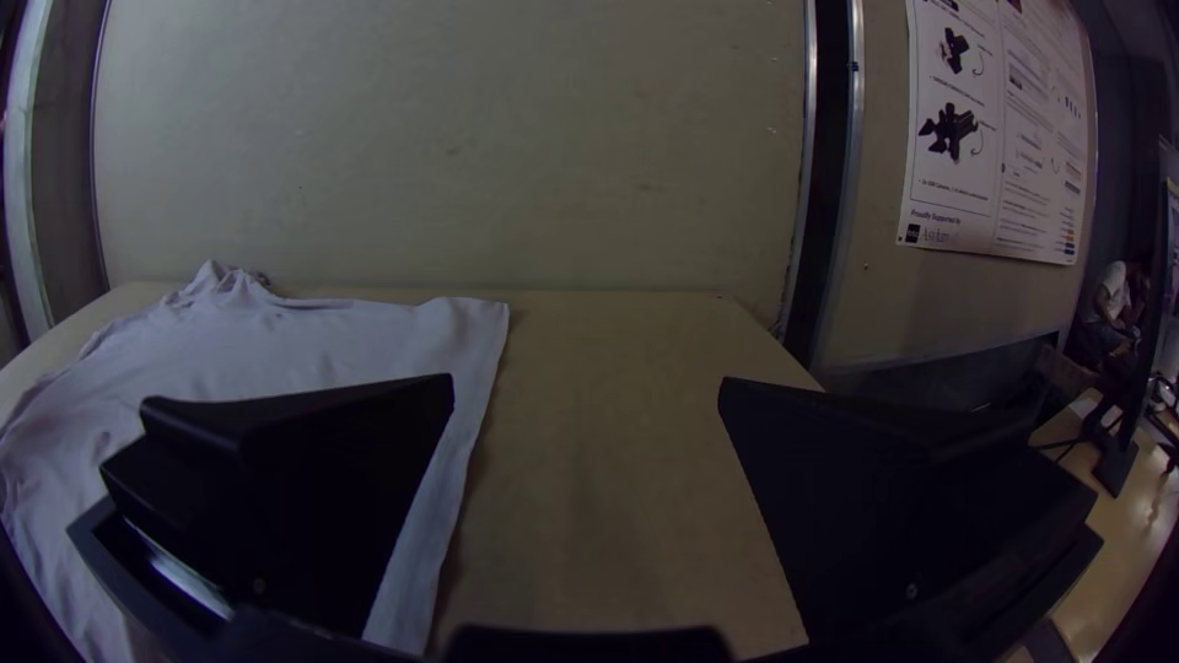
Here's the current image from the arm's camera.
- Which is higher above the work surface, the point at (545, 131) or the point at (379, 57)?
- Of the point at (545, 131) and the point at (379, 57), the point at (379, 57) is higher.
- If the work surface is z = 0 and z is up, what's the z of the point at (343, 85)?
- Relative to the work surface, the height of the point at (343, 85) is 11.4 inches.
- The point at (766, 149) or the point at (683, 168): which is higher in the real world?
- Of the point at (766, 149) and the point at (683, 168), the point at (766, 149) is higher.
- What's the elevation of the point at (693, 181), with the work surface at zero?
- Measured up from the work surface, the point at (693, 181) is at 6.0 inches.
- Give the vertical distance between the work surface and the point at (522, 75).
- Measured up from the work surface, the point at (522, 75) is at 11.1 inches.
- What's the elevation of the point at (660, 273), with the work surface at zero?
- The point at (660, 273) is 0.8 inches above the work surface.
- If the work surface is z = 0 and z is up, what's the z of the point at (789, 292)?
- Measured up from the work surface, the point at (789, 292) is at 0.0 inches.
